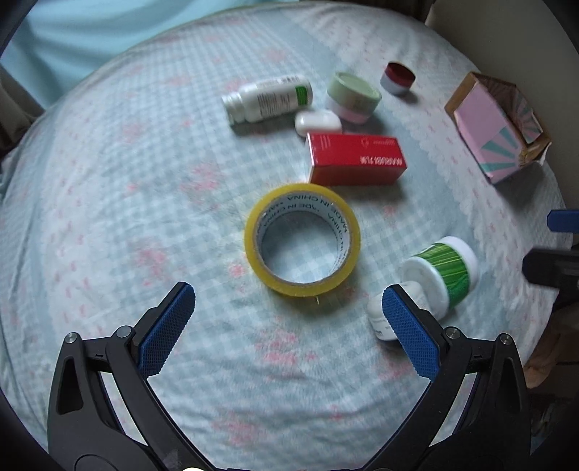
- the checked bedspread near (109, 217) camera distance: 20.4cm
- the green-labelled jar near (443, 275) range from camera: 15.0cm
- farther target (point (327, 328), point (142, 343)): point (327, 328)
